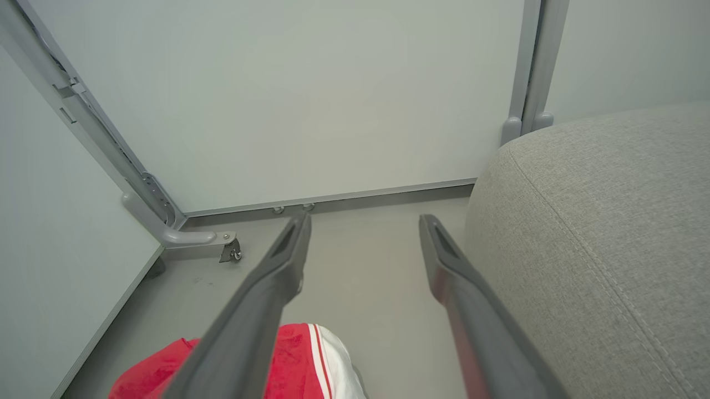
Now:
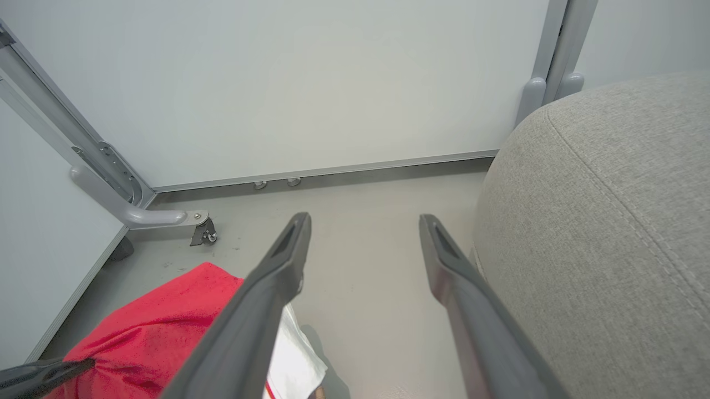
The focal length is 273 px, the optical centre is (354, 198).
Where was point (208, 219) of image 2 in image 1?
[235, 239]
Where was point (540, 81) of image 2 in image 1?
[516, 119]
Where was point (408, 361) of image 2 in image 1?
[413, 358]
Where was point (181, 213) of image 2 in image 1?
[211, 233]
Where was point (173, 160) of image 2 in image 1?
[206, 188]
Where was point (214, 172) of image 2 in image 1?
[240, 198]
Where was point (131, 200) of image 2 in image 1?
[165, 223]
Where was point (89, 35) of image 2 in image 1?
[148, 86]
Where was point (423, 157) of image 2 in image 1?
[422, 184]
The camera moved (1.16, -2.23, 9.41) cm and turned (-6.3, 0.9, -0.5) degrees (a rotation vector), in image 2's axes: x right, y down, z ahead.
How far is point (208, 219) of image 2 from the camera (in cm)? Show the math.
Same point in image 1: (235, 239)
Lens distortion: small
With the camera's turn undone = (235, 239) rotated by (6.3, -0.9, 0.5) degrees = (231, 208)
Disparity in x = 231 - 208 = 23 px
Pixels from centre = 231 - 354 = -123 px
Depth = (focal length * move right - pixels from centre * move ahead) / disparity = (273 * 1.16 - (-123) * 9.41) / 23 = (316.68 - (-1157.43)) / 23 = 1474.11 / 23 = 64.1 cm
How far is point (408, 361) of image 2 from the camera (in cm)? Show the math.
Same point in image 1: (413, 358)
Lens distortion: small
With the camera's turn undone = (413, 358) rotated by (6.3, -0.9, 0.5) degrees = (404, 320)
Disparity in y = 320 - 361 = -41 px
Pixels from centre = 320 - 198 = 122 px
Depth = (focal length * move down - pixels from centre * move ahead) / disparity = (273 * (-2.23) - 122 * 9.41) / (-41) = (-608.79 - 1148.02) / (-41) = -1756.81 / (-41) = 42.8 cm
